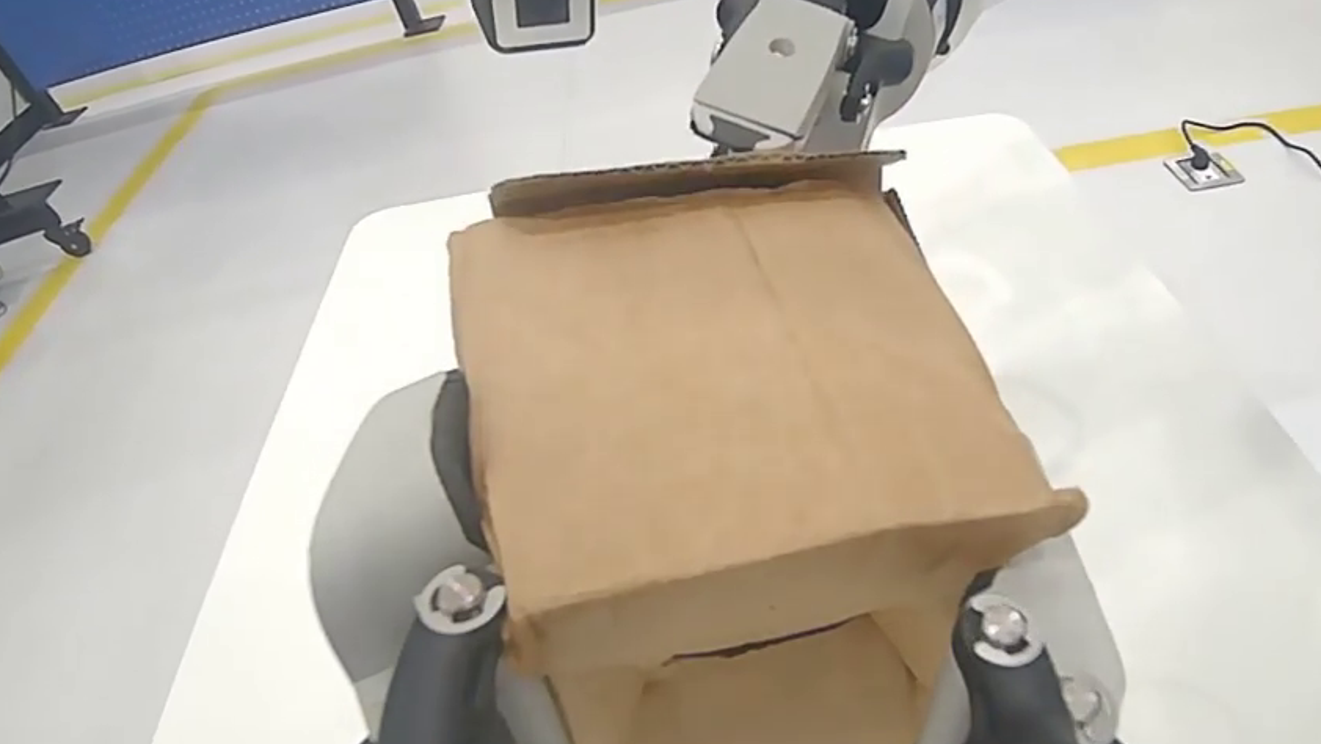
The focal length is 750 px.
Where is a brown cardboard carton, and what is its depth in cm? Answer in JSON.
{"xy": [747, 454], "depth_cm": 9.3}
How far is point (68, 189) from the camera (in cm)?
234.2
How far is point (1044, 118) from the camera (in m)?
1.764
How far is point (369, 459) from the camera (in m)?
0.097
